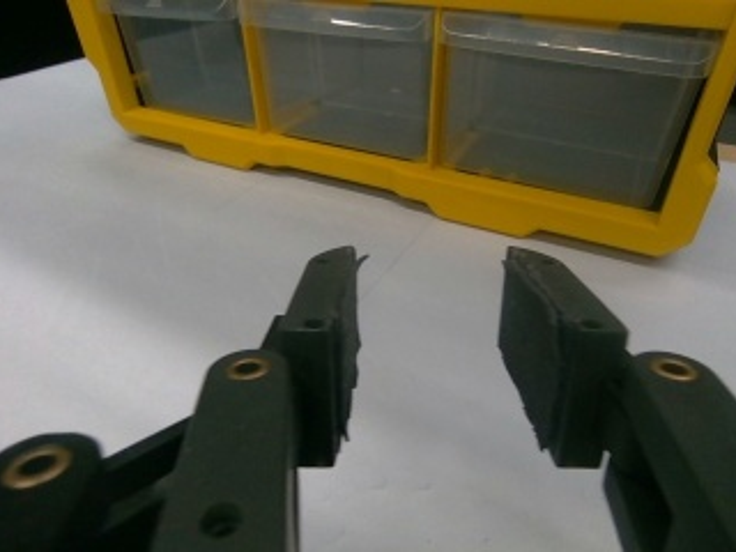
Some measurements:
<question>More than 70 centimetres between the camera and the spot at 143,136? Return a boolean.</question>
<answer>false</answer>
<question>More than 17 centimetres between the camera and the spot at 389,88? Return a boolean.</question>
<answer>true</answer>
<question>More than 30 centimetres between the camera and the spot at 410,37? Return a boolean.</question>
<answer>false</answer>
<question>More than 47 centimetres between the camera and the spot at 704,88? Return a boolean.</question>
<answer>false</answer>
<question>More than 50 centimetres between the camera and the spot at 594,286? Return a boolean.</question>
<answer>false</answer>
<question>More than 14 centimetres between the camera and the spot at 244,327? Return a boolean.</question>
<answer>true</answer>
